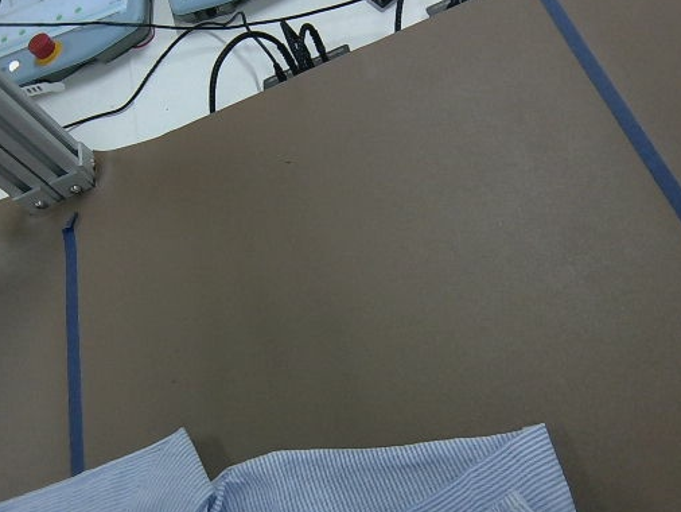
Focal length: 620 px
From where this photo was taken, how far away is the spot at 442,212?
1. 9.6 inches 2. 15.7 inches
2.

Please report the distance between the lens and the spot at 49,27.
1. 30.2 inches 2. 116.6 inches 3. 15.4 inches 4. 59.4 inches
1.

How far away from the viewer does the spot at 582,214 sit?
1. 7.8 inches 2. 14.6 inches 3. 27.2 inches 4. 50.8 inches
2.

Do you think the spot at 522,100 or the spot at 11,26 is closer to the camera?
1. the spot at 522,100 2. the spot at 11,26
1.

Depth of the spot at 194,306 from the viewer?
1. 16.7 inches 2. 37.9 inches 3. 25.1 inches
1.

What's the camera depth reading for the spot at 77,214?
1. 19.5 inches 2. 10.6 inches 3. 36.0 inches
1.

